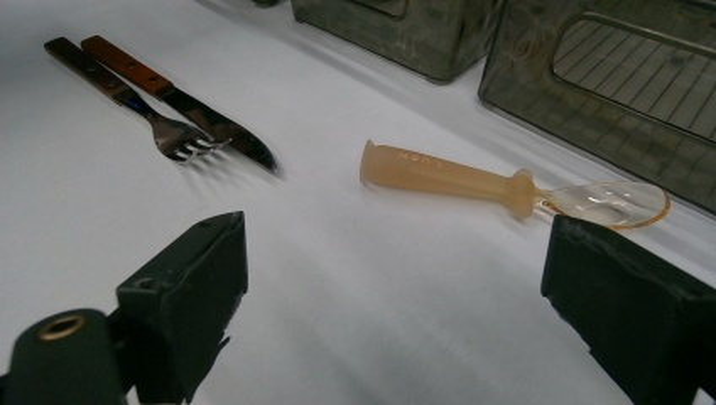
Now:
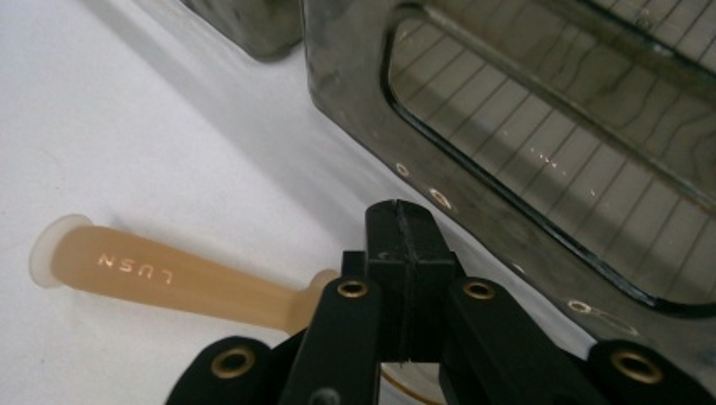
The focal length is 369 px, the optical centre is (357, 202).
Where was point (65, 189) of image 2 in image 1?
[339, 144]
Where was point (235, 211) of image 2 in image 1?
[447, 152]
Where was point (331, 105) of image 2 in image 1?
[497, 96]
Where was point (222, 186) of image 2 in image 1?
[435, 141]
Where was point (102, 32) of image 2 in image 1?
[336, 73]
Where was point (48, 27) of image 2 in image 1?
[304, 72]
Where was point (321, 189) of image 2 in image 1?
[497, 142]
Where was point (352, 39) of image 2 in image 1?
[531, 43]
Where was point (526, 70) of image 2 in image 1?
[647, 26]
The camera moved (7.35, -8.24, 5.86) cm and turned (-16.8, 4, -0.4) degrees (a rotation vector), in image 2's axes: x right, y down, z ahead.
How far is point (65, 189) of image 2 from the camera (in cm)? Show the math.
Same point in image 1: (339, 144)
Lens distortion: small
Corrected for the turn = (339, 144) rotated by (16.8, -4, 0.4) degrees = (311, 23)
Parallax in x = 311 - 65 = 246 px
Pixels from centre = 311 - 357 = -46 px
Depth = (focal length * move right - pixels from centre * move ahead) / parallax = (369 * 7.35 - (-46) * 5.86) / 246 = (2712.15 - (-269.56)) / 246 = 2981.71 / 246 = 12.1 cm
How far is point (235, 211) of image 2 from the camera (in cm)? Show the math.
Same point in image 1: (447, 152)
Lens distortion: small
Corrected for the turn = (447, 152) rotated by (16.8, -4, 0.4) degrees = (427, 36)
Parallax in x = 427 - 235 = 192 px
Pixels from centre = 427 - 357 = 70 px
Depth = (focal length * move right - pixels from centre * move ahead) / parallax = (369 * 7.35 - 70 * 5.86) / 192 = (2712.15 - 410.2) / 192 = 2301.95 / 192 = 12.0 cm
